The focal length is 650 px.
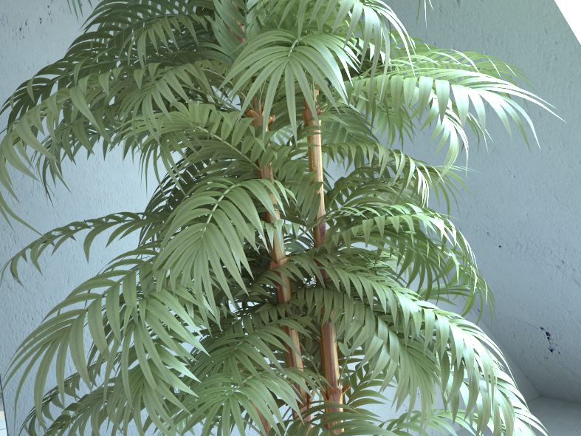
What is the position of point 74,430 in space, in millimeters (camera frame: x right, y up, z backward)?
(-313, -308, -974)

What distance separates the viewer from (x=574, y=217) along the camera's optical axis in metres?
2.04

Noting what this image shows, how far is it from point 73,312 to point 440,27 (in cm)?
136

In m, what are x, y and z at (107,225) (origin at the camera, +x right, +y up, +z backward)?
(-0.29, -0.01, -1.04)

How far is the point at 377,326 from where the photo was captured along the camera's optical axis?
108 centimetres

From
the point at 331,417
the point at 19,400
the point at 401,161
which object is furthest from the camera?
the point at 19,400

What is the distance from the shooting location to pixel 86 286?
0.91 m

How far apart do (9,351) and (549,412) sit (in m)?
2.17

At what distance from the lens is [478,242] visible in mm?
2471

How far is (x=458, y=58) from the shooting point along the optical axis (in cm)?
126

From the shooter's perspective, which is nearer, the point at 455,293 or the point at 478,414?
the point at 478,414

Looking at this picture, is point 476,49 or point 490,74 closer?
point 490,74

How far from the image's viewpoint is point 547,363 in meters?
2.81

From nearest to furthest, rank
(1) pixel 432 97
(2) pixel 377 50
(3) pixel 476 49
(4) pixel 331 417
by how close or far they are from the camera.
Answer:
(2) pixel 377 50 < (1) pixel 432 97 < (4) pixel 331 417 < (3) pixel 476 49

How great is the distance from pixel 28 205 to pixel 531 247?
1.67m

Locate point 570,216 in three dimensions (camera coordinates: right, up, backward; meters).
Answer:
(0.89, 0.01, -2.05)

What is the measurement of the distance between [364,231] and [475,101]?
300 mm

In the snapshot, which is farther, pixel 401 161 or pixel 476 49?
pixel 476 49

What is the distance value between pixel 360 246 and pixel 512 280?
60cm

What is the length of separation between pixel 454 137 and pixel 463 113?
170mm

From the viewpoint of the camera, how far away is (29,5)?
2010 millimetres

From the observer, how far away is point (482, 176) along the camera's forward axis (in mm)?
2179

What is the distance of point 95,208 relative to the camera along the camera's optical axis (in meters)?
2.07
